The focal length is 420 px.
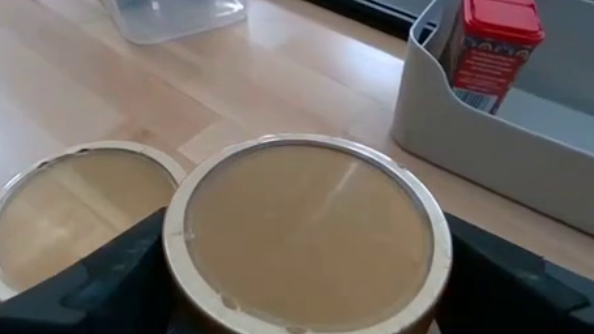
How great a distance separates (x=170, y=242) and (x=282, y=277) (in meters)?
0.023

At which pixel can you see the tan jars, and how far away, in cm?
(303, 245), 8.5 cm

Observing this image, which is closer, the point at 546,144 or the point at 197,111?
the point at 546,144

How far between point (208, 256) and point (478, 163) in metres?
0.238

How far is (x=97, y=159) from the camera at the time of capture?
13.6cm

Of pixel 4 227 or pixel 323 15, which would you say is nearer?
pixel 4 227

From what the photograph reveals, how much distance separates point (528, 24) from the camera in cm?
27.2

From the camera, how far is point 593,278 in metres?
0.069

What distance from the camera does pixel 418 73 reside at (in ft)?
0.858

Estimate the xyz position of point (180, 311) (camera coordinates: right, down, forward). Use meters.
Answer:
(-0.022, 0.027, 0.079)

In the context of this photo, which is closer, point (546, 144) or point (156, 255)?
point (156, 255)

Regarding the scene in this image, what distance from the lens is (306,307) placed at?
0.075 metres

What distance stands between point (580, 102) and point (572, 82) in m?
0.017

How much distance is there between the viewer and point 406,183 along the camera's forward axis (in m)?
0.096

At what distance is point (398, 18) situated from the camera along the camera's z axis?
40.0 cm

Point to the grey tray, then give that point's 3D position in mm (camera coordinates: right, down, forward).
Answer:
(578, 168), at (154, 1, 245)

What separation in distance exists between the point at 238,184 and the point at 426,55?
0.627ft

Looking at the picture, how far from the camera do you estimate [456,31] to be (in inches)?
11.88

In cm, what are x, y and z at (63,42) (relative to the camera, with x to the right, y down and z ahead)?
(-20.6, -11.0, 35.5)
